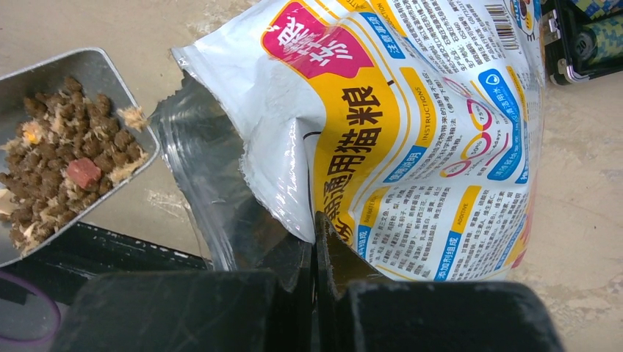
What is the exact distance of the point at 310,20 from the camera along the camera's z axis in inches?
6.70

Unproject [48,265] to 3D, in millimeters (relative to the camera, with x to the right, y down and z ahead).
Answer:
(-349, 111, 408)

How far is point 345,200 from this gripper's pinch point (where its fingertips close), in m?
0.027

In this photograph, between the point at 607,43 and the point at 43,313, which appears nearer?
the point at 607,43

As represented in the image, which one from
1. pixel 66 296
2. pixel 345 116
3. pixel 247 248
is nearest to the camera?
pixel 345 116

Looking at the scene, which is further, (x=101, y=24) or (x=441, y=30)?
(x=101, y=24)

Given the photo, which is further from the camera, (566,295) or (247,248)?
(566,295)

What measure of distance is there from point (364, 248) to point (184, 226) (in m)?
0.288

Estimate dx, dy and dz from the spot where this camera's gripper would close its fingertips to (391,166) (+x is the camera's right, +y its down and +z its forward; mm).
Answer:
(37, -33, 6)

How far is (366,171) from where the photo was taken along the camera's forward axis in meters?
0.153

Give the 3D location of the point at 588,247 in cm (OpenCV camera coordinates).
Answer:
(31.3, 7.7, 36.3)

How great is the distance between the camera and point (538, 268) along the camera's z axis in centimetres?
37.0

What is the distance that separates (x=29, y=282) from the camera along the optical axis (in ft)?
1.352

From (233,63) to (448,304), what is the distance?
164 mm

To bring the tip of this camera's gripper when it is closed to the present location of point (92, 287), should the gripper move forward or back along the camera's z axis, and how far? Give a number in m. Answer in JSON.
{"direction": "back", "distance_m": 0.115}

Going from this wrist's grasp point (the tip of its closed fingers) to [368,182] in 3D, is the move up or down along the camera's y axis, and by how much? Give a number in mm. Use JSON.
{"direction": "up", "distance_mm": 25}

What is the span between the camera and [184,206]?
393mm

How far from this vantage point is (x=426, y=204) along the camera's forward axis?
0.178 m

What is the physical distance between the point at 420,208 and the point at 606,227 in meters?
0.329

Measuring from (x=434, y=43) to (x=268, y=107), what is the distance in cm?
10.0

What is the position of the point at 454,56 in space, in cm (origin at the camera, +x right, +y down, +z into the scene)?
(7.4, -6.7, 17.0)

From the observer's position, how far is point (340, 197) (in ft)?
0.519

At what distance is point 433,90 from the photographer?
150 mm

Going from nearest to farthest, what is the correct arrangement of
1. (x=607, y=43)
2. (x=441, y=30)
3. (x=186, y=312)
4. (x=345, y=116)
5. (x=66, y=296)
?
(x=186, y=312)
(x=345, y=116)
(x=441, y=30)
(x=607, y=43)
(x=66, y=296)

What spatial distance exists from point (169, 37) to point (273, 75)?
0.296 metres

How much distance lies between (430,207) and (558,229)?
285 millimetres

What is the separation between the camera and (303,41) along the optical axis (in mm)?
163
